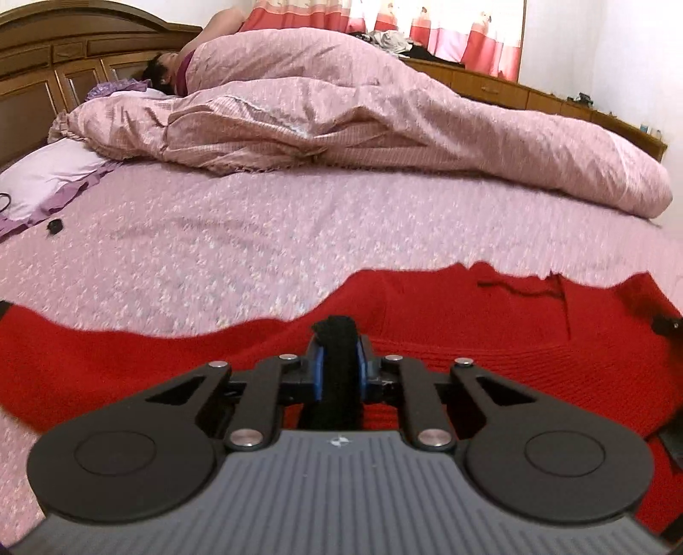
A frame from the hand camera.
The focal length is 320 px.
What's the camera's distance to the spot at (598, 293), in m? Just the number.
0.299

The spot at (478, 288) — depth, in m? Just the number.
0.303

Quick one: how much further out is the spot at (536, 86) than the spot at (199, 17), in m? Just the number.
0.611

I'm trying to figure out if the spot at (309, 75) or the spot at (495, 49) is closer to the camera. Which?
spot at (309, 75)

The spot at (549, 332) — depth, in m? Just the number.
0.259

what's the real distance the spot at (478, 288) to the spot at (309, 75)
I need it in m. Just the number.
0.891

